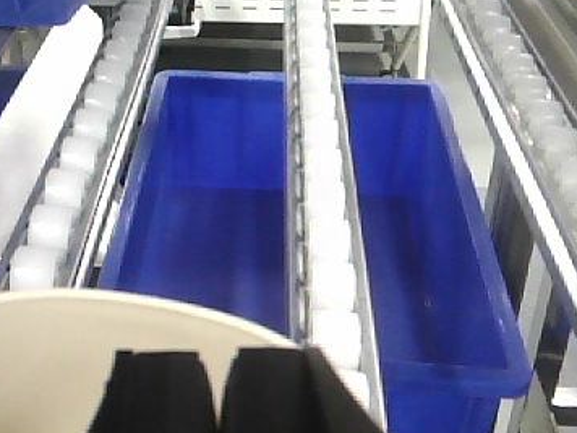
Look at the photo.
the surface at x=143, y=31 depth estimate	63.0 cm
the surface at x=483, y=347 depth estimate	68.3 cm
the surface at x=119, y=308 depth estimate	23.5 cm
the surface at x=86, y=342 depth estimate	24.9 cm
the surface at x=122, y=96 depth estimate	54.8 cm
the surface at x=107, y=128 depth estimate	51.1 cm
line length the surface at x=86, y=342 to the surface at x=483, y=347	49.2 cm
